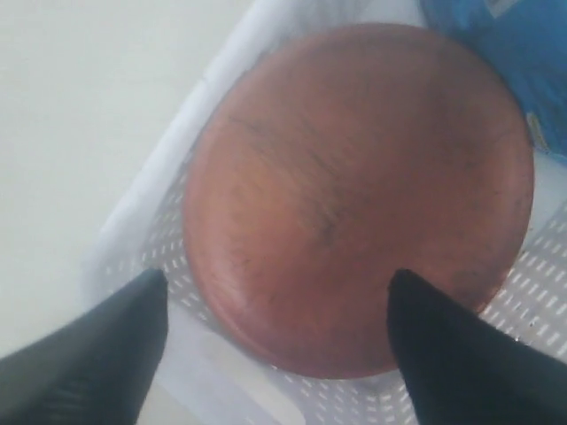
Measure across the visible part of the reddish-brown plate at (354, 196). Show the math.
Real span ≈ 14.3 cm
Edge pixels: (202, 295), (510, 95)
Span in the image = √((510 - 202)² + (295 - 95)²) = 367 px
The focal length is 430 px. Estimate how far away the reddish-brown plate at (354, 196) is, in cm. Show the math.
Depth = focal length × real span / span in the image = 430 × 14.3 / 367 = 16.8 cm
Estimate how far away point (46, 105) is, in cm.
25.1
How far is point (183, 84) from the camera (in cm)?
23.7
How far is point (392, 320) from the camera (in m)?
0.12
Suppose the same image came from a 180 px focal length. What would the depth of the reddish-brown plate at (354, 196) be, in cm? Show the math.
Depth = focal length × real span / span in the image = 180 × 14.3 / 367 = 7.0 cm
